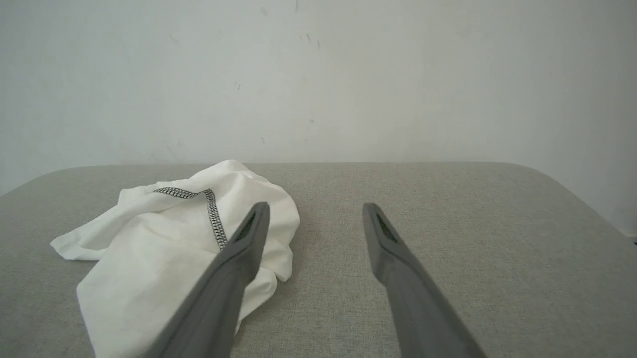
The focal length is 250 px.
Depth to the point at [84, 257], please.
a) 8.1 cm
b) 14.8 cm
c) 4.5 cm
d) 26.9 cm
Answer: d)
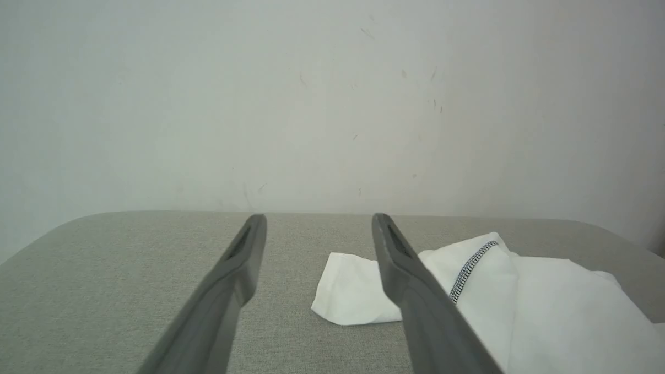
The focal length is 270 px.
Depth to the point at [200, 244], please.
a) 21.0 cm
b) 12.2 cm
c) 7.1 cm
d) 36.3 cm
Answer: d)
